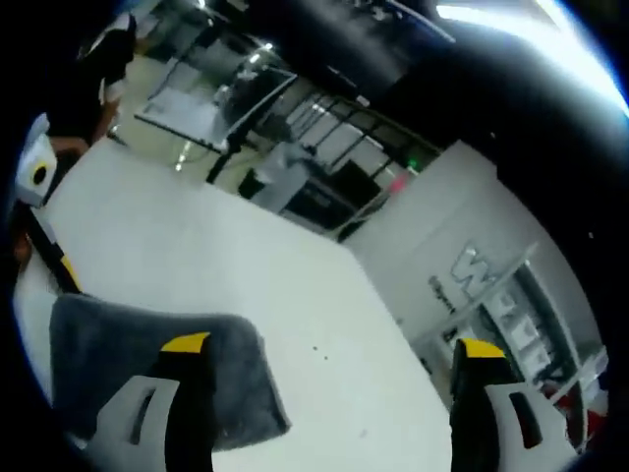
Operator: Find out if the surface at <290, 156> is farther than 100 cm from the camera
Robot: Yes.
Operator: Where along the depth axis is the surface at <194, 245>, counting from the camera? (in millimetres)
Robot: 345 mm.
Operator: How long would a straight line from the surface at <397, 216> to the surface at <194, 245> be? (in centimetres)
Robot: 251.8 cm.
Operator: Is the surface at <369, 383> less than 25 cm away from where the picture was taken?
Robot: No.
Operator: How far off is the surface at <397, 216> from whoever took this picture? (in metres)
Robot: 2.553 m.
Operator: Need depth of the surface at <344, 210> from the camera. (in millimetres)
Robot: 2652 mm.
